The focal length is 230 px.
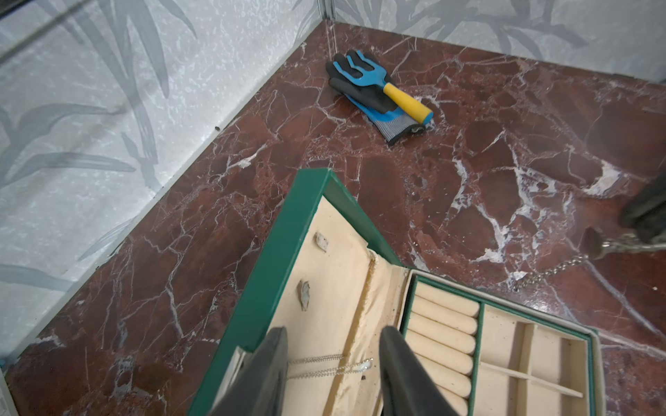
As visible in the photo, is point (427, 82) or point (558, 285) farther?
point (427, 82)

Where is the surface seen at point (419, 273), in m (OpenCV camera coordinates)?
(0.095, 0.067, 0.254)

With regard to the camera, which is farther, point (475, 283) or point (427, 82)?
point (427, 82)

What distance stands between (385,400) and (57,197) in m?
0.512

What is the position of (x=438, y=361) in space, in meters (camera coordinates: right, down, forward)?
(0.102, 0.139, 0.223)

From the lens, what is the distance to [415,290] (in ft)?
0.829

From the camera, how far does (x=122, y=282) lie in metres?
0.371

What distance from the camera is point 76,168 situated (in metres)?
0.356

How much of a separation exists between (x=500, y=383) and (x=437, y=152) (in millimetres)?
295

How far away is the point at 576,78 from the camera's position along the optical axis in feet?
1.342

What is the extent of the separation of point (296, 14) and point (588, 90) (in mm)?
622

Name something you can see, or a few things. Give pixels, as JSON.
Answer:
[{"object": "chain", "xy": [546, 274]}]

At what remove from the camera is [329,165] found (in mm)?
410

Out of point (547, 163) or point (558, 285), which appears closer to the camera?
point (558, 285)

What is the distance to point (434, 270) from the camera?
12.21 inches

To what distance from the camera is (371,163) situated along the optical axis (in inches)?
15.68

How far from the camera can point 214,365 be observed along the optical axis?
0.367ft

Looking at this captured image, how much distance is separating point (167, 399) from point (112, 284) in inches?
7.84
